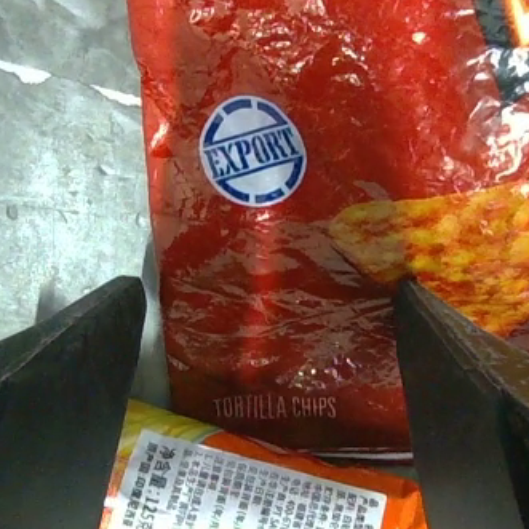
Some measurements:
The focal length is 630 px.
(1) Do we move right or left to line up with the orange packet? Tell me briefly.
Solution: Left for the orange packet.
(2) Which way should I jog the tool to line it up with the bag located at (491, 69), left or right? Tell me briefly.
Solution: From what I can see, right.
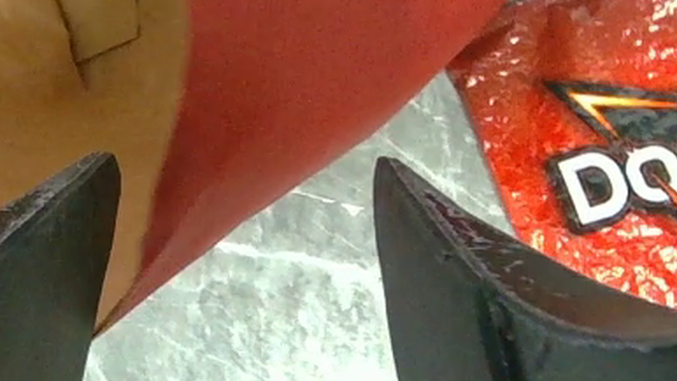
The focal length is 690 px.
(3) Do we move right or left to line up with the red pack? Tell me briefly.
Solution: Right for the red pack.
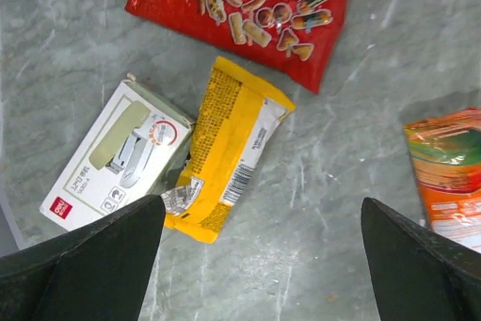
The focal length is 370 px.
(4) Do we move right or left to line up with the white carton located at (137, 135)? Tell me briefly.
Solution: Left for the white carton.
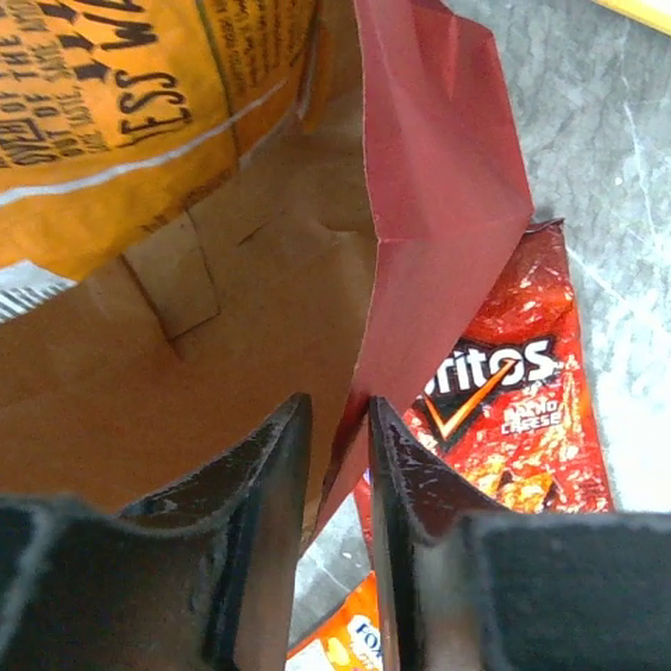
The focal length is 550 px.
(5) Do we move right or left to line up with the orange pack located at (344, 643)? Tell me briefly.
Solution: Left for the orange pack located at (344, 643).
